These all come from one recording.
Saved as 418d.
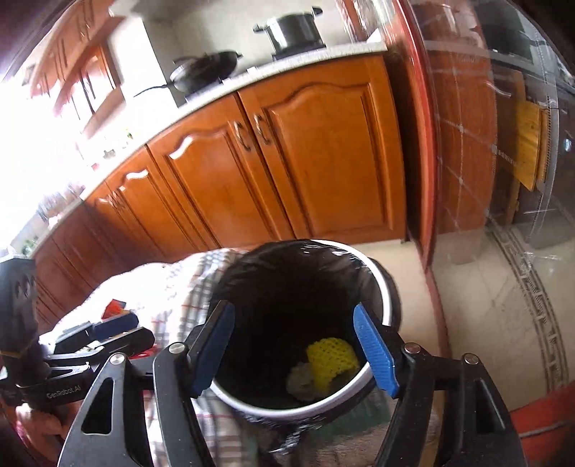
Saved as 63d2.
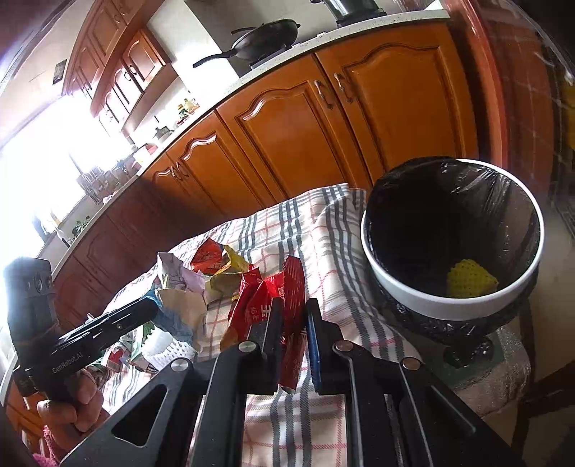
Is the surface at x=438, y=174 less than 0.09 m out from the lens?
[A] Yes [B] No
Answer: B
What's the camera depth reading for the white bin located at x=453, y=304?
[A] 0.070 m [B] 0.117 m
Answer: B
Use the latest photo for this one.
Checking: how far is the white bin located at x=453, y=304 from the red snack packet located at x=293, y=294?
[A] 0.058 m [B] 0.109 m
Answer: B
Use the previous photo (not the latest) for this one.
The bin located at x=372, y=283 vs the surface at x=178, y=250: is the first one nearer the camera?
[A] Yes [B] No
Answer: A
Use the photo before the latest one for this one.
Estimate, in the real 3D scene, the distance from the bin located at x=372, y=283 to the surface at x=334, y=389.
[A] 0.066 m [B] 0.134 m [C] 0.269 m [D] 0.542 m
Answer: B
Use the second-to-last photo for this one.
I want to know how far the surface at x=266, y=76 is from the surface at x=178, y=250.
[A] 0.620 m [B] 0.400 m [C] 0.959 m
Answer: C
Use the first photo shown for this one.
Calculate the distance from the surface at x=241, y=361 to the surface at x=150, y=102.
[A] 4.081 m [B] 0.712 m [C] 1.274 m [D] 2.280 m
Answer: C
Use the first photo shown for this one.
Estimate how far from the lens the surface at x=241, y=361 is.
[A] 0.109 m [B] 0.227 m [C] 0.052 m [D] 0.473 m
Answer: B
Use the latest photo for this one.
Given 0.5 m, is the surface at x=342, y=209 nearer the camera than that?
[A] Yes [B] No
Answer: A
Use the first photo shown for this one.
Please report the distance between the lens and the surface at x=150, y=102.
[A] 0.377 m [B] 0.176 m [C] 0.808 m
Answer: C
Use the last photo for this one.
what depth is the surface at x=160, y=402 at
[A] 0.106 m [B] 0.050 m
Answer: B
